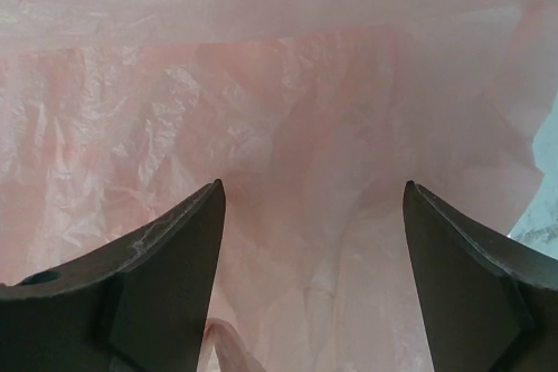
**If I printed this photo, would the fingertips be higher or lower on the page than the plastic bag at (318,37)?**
lower

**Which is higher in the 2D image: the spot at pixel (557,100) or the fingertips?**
the spot at pixel (557,100)

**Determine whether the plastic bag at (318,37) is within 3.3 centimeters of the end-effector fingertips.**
no

